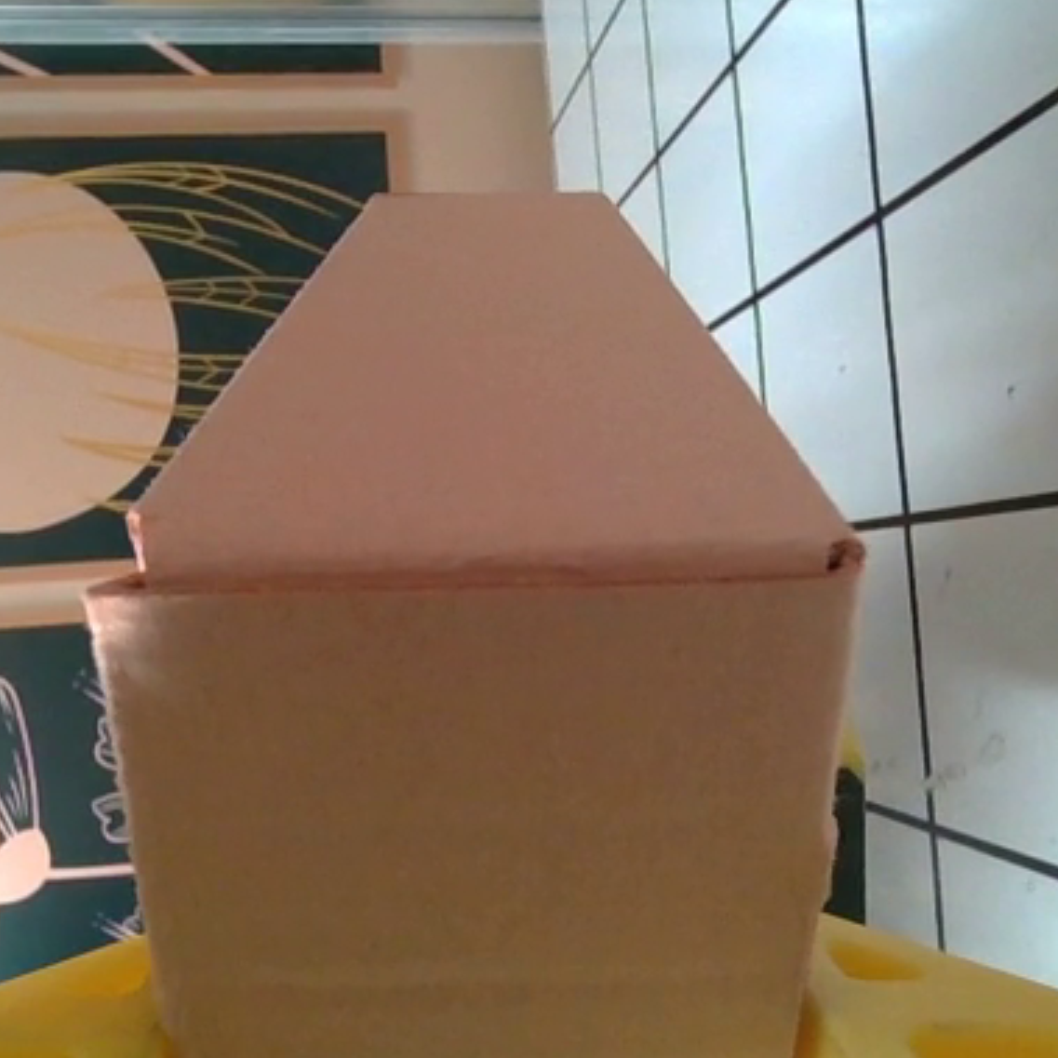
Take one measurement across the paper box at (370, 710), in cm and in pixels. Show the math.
Actual size ~ 4.0 cm
Opposite edges: (113, 710), (836, 710)
Size in pixels = 836 - 113 = 723 px
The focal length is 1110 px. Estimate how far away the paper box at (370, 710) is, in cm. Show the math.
Distance = focal length * actual size / size in pixels = 1110 * 4.0 / 723 = 6.1 cm
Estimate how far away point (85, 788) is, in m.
0.777
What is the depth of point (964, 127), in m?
0.311
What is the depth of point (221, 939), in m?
0.068
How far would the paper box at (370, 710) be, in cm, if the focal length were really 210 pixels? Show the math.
Distance = focal length * actual size / size in pixels = 210 * 4.0 / 723 = 1.2 cm
